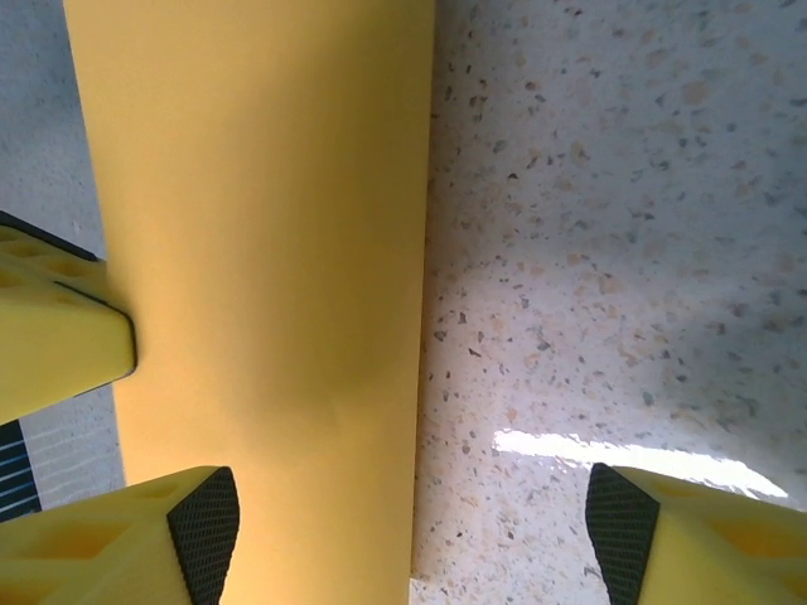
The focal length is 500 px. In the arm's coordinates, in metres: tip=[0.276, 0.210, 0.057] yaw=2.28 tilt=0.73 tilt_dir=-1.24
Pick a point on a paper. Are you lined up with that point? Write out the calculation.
Paper: at (254, 227)
Spot straight below the gripper: (530, 408)
Gap right in the image: about -0.034 m
Gap up in the image: about 0.049 m
Image right, in the arm's axes = (cos(yaw), sin(yaw)) = (cos(2.28), sin(2.28)) = (-0.651, 0.759)
Image up, in the arm's axes = (-sin(yaw), cos(yaw)) = (-0.759, -0.651)
Move = gap right * image right + gap up * image up = -0.034 * (-0.651, 0.759) + 0.049 * (-0.759, -0.651) = (-0.015, -0.058) m
New position = tip + move = (0.276, 0.210) + (-0.015, -0.058) = (0.261, 0.152) m
Length of the move = sqrt((-0.015)^2 + (-0.058)^2) = 0.060 m
Lined up (within 0.02 m)? 0.060 >= 0.02, so no
